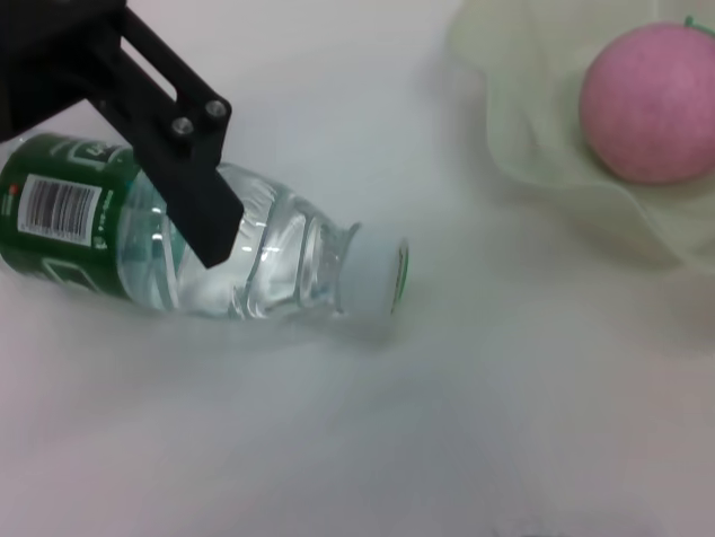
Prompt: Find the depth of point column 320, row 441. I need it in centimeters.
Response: It's about 24.3 cm away.

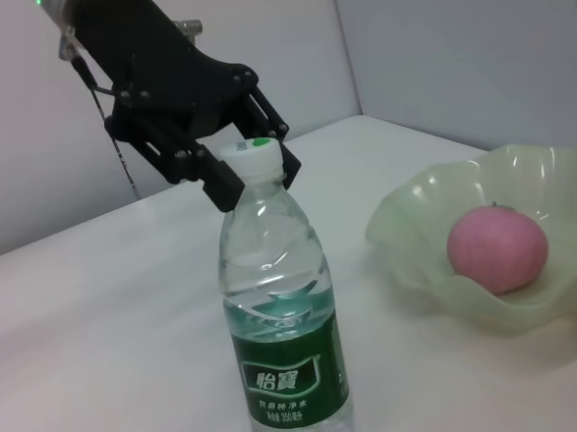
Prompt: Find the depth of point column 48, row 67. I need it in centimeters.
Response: It's about 76.9 cm away.

